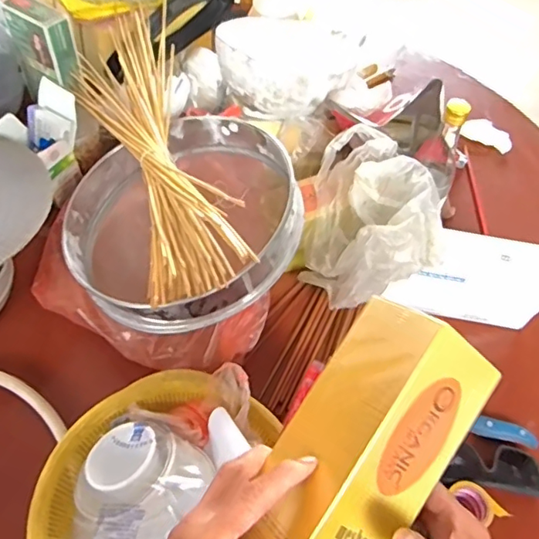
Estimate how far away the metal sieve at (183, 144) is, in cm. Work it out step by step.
Endpoints: (61, 229), (303, 227)
True size: about 32.3 cm
Size in pixels = sqrt((303 - 61)^2 + (229 - 227)^2) = 242 px
Focal length: about 540 px
Distance from the camera = focal length * true size / size in pixels = 540 * 32.3 / 242 = 72.1 cm
